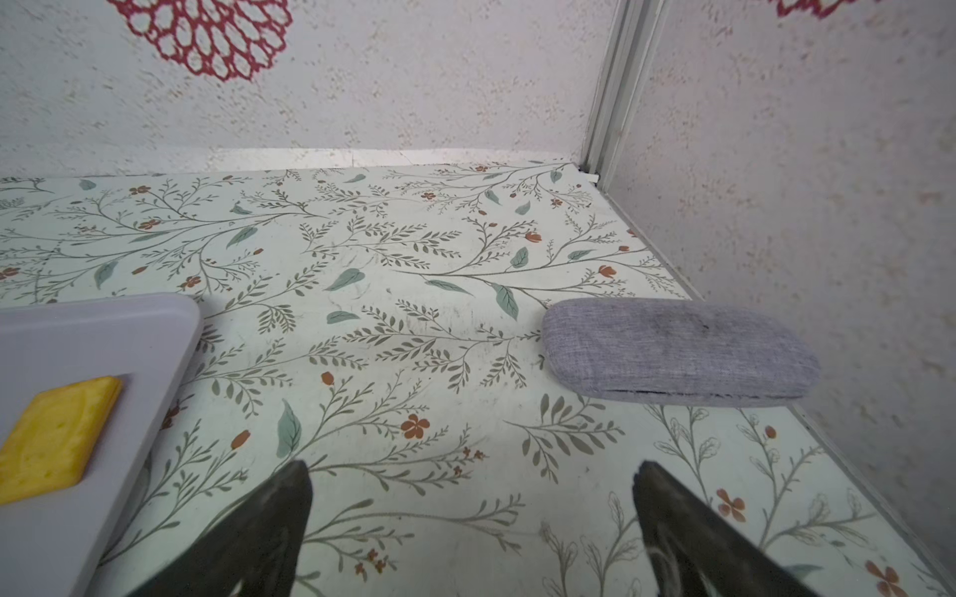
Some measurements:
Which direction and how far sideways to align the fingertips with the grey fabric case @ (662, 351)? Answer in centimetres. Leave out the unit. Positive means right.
+10.4

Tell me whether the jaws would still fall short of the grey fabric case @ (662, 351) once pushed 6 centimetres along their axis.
Yep

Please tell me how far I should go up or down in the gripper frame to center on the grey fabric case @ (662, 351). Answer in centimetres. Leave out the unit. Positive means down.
+2.3

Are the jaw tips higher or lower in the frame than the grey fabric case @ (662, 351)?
Lower

